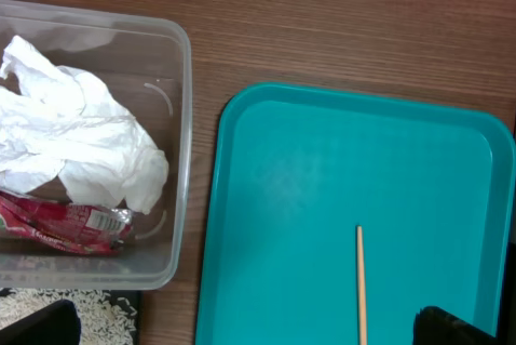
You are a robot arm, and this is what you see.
1. Give the horizontal offset in the image from the fingertips to the red wrapper seen at [78, 228].
0.149 m left
2. From the wrist camera view, how far is the thin wooden chopstick seen at [361, 249] from the fingertips?
0.283 m
